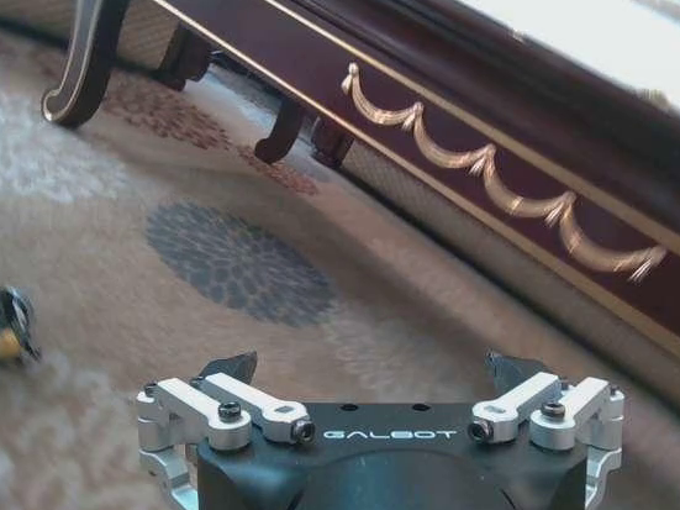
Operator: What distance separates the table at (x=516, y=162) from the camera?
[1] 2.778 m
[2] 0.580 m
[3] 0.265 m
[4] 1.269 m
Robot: [2]
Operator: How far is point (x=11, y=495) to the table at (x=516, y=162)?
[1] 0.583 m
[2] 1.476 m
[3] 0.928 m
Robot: [1]
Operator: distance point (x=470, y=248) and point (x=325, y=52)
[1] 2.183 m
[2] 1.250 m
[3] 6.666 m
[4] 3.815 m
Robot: [2]
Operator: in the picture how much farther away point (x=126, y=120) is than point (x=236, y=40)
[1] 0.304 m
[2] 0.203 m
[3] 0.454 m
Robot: [3]
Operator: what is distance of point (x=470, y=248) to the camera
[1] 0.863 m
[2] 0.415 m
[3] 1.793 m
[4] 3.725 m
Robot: [3]
